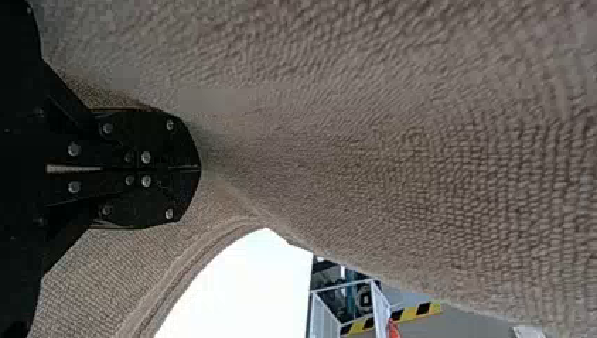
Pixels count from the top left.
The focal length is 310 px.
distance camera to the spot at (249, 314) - 32.7 cm
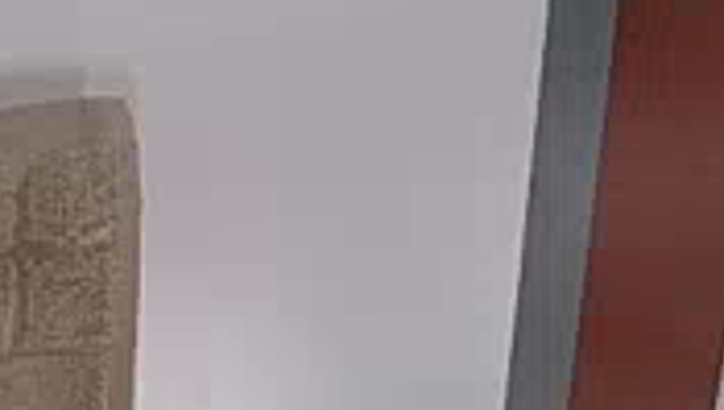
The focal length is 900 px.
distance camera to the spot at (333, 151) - 32.0 cm
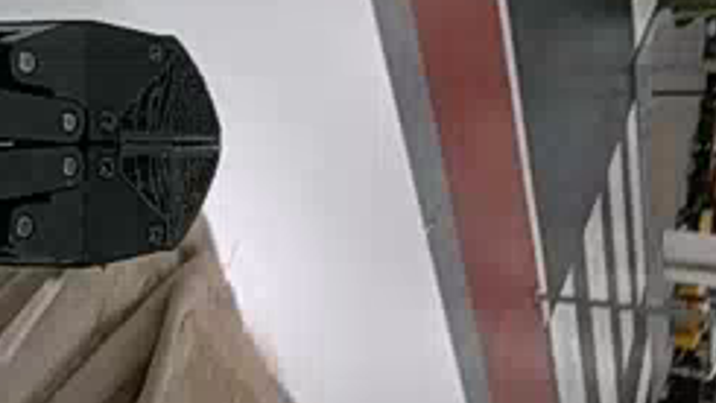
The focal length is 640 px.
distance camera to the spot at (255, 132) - 34.8 cm
